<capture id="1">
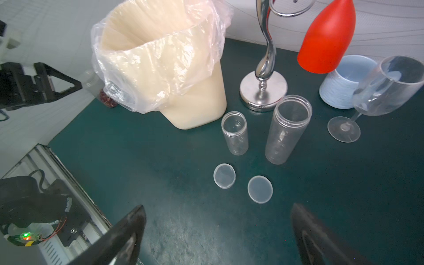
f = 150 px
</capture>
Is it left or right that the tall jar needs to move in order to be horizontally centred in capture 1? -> Left.
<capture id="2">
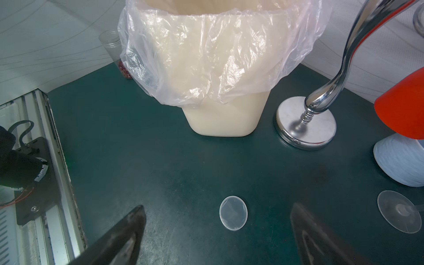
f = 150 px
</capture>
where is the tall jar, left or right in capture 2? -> Left.
